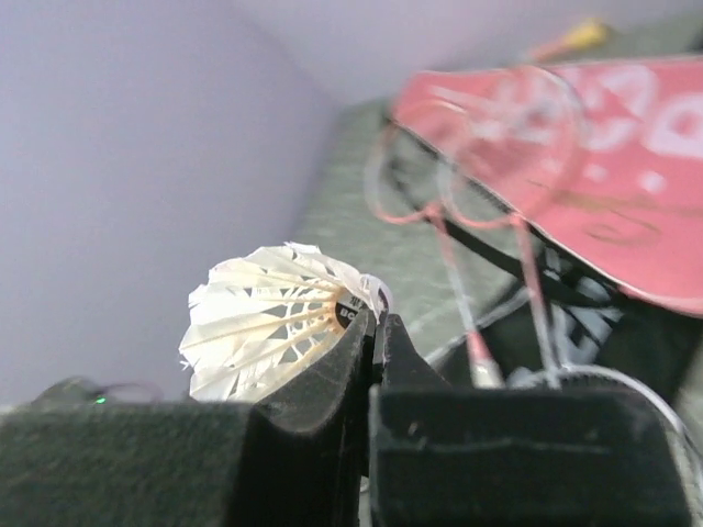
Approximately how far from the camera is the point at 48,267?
73.4 cm

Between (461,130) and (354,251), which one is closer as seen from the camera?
(461,130)

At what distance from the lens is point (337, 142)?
0.992m

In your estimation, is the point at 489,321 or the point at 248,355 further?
the point at 489,321

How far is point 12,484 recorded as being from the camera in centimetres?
3.2

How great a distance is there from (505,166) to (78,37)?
652 millimetres

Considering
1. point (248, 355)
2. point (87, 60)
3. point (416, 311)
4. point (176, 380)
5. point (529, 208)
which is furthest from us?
point (176, 380)

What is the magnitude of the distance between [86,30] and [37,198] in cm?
26.2

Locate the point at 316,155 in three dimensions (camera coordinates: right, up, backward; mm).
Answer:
(-71, 228, -1016)

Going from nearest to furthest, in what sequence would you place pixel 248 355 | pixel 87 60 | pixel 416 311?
1. pixel 248 355
2. pixel 416 311
3. pixel 87 60

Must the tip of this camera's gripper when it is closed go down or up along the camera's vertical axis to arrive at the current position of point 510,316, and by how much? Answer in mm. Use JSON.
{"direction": "down", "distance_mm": 42}

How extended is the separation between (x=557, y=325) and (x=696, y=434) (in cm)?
15.1

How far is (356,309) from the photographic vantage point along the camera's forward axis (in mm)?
159

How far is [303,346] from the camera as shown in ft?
0.516

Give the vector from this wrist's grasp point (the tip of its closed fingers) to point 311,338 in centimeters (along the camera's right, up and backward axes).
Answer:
(-2.2, -0.7, -0.9)

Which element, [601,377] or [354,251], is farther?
[354,251]

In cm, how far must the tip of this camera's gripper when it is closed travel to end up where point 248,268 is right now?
5.1

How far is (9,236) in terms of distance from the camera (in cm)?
70.4

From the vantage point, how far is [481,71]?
0.704 meters

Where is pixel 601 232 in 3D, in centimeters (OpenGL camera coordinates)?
(24.1, 3.0, -43.7)

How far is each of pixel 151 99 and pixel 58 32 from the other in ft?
0.468

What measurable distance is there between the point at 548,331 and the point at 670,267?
13.4 cm

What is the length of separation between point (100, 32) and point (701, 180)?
2.717 ft

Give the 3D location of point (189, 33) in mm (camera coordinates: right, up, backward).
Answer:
(-275, 394, -840)

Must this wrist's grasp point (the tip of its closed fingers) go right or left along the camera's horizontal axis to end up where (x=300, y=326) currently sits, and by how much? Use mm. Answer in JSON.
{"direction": "left", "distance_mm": 26}

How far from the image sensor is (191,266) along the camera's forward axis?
2.831 feet

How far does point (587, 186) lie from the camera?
18.73 inches
